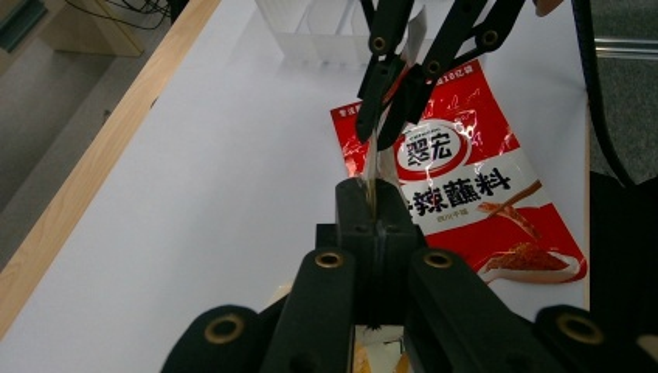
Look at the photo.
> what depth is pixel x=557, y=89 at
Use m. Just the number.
0.331
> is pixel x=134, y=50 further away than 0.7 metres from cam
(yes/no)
yes
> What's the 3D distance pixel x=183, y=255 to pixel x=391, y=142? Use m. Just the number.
0.260
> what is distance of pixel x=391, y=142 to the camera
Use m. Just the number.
0.168
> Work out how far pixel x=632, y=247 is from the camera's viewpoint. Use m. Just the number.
0.325
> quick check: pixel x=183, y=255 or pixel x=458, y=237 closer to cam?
pixel x=458, y=237
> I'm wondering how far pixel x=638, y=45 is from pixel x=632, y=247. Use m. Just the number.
1.080
